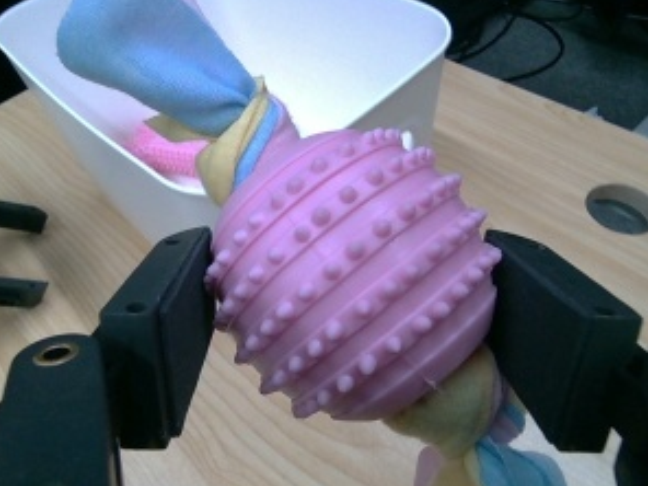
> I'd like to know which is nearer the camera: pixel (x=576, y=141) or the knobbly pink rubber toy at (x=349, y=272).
That's the knobbly pink rubber toy at (x=349, y=272).
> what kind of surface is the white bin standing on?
it's standing on a light wood-look desk.
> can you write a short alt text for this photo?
a robot gripper holds a bumpy pink ball with colourful fabric ends near a white bin.
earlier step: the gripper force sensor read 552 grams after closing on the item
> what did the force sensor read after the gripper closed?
it read 552 grams.
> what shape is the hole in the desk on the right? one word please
round
